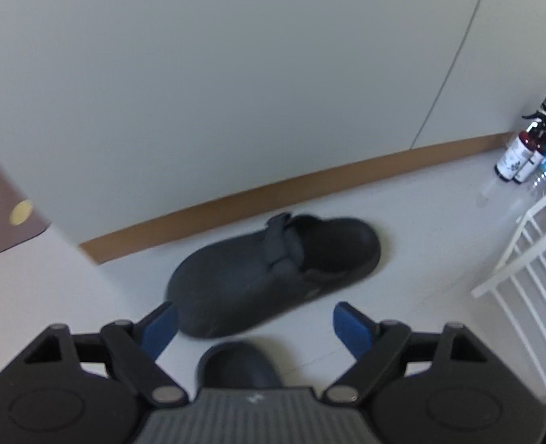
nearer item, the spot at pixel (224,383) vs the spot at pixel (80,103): The spot at pixel (80,103)
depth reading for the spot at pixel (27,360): 2.2 in
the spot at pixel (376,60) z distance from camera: 9.9 in
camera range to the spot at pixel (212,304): 11.4 in
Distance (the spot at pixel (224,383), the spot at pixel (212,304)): 3.3 in
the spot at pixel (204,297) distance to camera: 11.6 in
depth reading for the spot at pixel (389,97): 12.0 in
